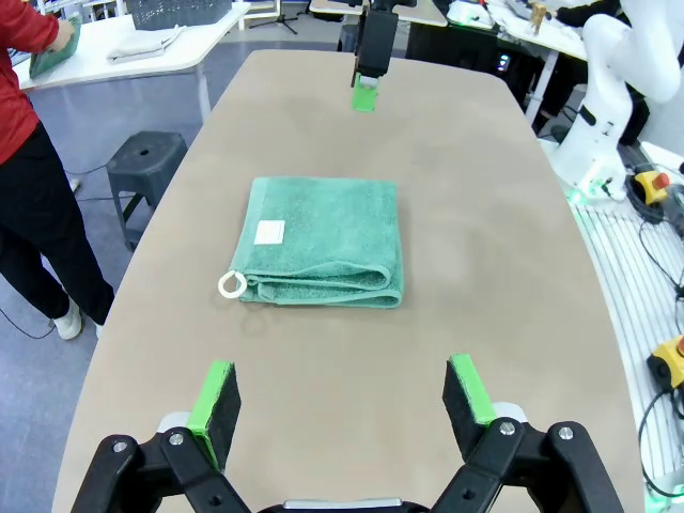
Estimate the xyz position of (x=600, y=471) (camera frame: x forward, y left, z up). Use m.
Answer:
(0.070, -0.064, -0.051)

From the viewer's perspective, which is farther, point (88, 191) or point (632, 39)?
point (88, 191)

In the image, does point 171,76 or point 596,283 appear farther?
point 171,76

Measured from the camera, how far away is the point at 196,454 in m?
0.084

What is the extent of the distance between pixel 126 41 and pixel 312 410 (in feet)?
3.867

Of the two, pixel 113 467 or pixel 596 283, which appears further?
pixel 596 283

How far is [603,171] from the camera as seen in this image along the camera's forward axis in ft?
2.356

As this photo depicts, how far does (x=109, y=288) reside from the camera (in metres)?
1.149

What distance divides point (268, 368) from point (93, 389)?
0.603ft

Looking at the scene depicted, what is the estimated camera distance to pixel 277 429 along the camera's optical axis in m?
0.317

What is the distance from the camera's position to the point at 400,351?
0.372 meters

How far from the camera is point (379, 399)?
0.341m

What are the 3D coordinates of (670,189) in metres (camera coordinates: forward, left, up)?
(0.768, -0.901, 0.202)

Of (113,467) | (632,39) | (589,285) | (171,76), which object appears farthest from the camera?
(171,76)

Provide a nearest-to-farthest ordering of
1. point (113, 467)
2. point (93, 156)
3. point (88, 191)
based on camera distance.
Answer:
1. point (113, 467)
2. point (88, 191)
3. point (93, 156)

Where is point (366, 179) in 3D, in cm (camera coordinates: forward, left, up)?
(52.8, -3.5, 11.7)

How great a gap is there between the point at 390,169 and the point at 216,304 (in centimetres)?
31.0

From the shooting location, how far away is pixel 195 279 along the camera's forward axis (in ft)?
1.335

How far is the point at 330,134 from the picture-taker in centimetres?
59.1

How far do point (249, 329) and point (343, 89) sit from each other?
1.701ft

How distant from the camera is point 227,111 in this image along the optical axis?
0.626 metres

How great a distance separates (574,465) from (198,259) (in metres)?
0.417

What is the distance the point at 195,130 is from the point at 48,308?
1.394m
